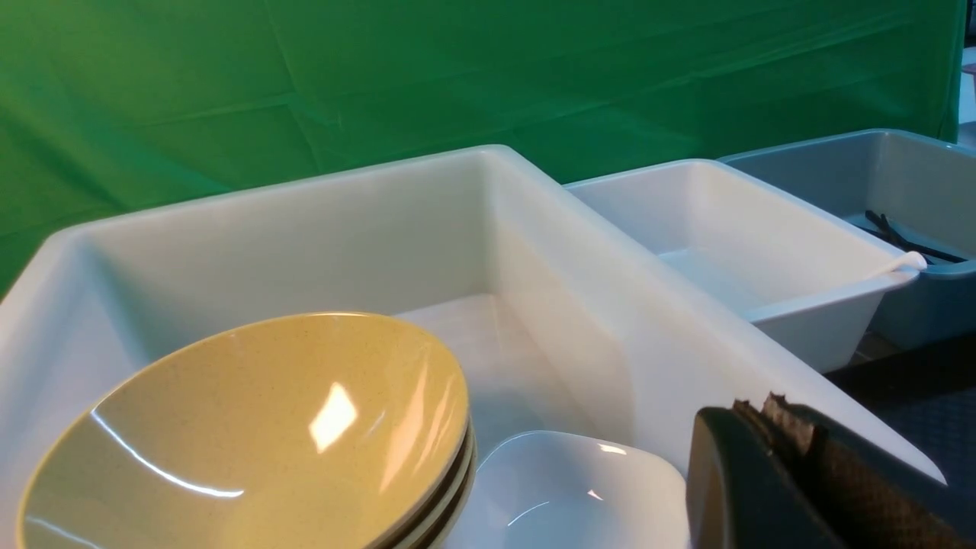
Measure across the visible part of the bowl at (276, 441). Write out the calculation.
True span: about 22.1 cm
Opposite edges: (68, 430), (465, 430)
Span in the image = 465 - 68 = 397 px
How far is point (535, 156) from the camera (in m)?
0.727
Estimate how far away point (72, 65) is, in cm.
58.9
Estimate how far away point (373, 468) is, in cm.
41.8
